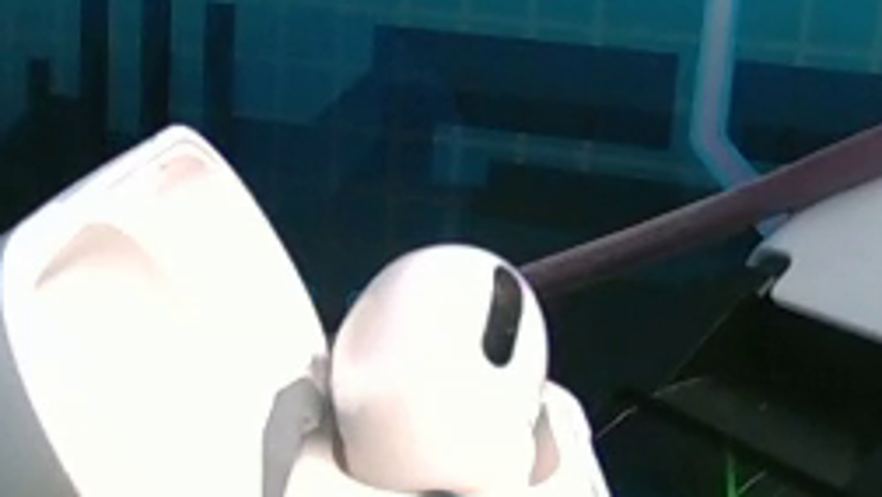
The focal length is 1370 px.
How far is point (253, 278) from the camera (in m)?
0.091
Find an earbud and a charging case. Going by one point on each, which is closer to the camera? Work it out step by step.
Earbud: at (442, 344), depth: about 8.5 cm
Charging case: at (110, 495), depth: about 5.7 cm
Depths: 5.7 < 8.5
Closer to the camera: charging case
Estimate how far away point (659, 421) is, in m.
0.207
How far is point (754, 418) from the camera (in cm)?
19.9
